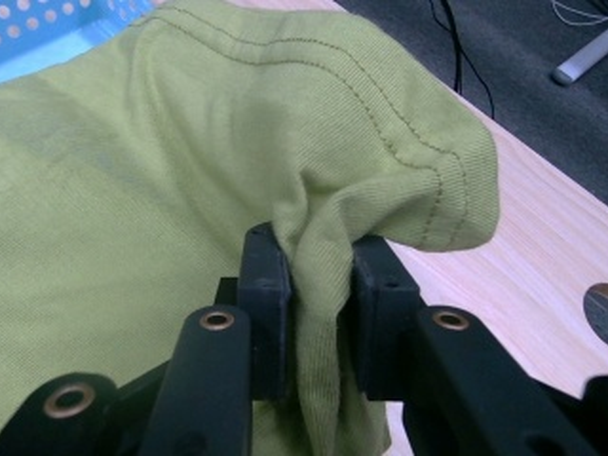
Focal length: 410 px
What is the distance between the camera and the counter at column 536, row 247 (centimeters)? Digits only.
31.5
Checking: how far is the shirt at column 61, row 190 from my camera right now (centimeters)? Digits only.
15.9
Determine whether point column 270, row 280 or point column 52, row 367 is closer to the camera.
point column 270, row 280
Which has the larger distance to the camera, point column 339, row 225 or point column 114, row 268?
point column 114, row 268
